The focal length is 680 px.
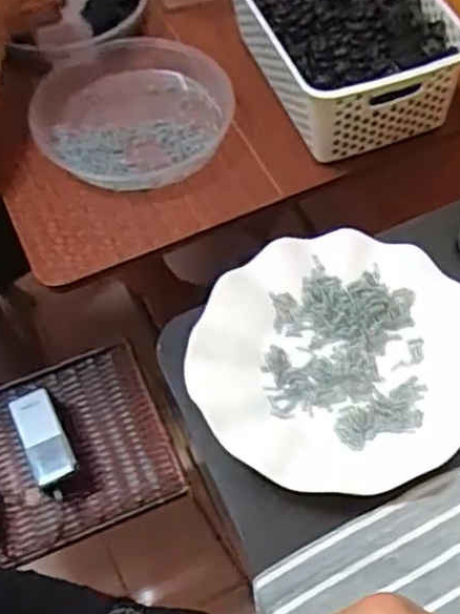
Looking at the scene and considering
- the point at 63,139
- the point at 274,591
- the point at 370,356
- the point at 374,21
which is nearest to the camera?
the point at 274,591

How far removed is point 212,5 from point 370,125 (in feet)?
1.132

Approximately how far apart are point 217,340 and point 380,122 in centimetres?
46.6

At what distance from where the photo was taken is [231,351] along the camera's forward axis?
0.446m

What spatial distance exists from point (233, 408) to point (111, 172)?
50.2cm

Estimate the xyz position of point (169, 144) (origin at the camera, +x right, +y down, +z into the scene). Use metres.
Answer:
(-0.069, -0.193, 0.886)

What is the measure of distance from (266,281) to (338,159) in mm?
421

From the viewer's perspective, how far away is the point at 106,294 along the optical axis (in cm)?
144.2

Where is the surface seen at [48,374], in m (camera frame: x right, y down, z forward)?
(-0.243, 0.097, 0.978)

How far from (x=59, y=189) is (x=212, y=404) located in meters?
0.504

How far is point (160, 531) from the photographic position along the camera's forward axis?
846mm

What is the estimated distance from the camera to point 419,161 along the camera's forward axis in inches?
34.37

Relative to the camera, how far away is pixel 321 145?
81.6 centimetres

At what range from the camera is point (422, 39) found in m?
0.827

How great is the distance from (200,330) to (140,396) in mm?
530

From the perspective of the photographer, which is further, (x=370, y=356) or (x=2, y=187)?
(x=2, y=187)

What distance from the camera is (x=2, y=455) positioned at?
38.22 inches

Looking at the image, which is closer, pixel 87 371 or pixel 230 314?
pixel 230 314

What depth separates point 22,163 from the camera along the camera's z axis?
2.833 ft

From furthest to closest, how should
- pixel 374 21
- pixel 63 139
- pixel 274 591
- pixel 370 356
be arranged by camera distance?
pixel 63 139 > pixel 374 21 > pixel 370 356 > pixel 274 591

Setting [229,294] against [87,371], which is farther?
[87,371]

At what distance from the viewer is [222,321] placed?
17.95 inches

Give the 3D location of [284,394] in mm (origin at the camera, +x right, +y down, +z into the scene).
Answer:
(35, 56, 432)
